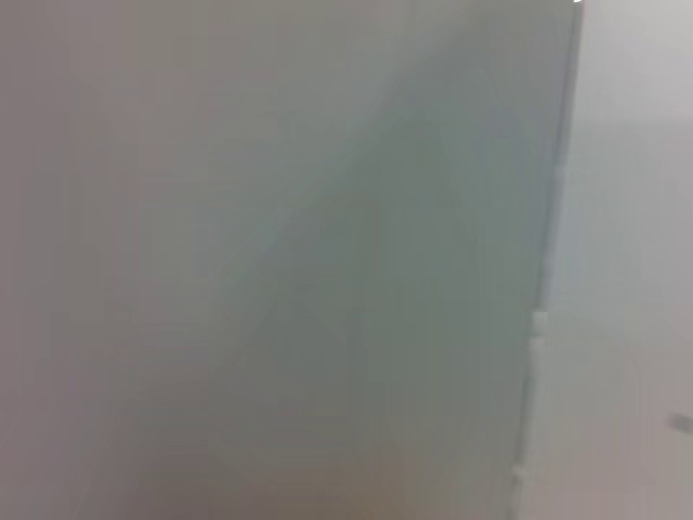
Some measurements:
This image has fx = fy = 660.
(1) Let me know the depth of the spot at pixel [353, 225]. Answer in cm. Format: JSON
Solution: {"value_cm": 65.1}
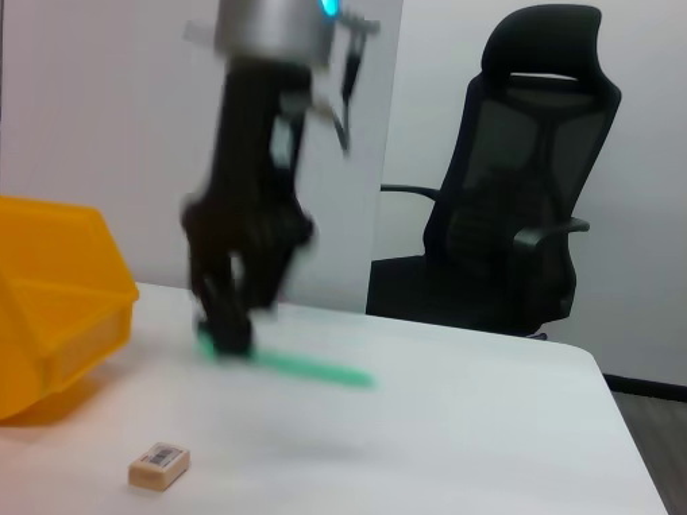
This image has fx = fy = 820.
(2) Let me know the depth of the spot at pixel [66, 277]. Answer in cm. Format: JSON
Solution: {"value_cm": 60.6}
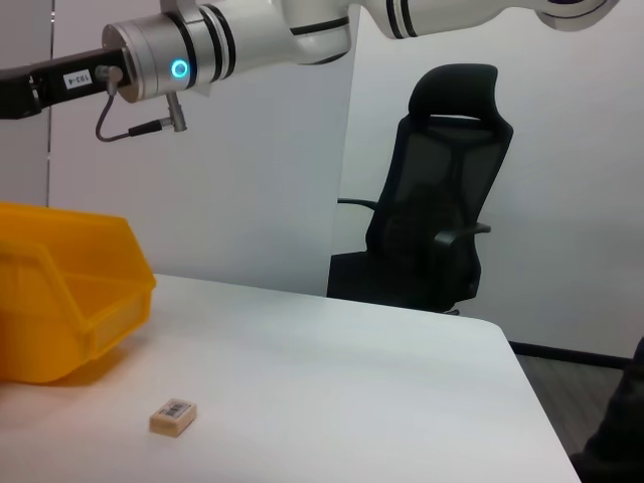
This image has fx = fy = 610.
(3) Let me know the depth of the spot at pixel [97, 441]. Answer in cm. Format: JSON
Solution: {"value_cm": 42.2}
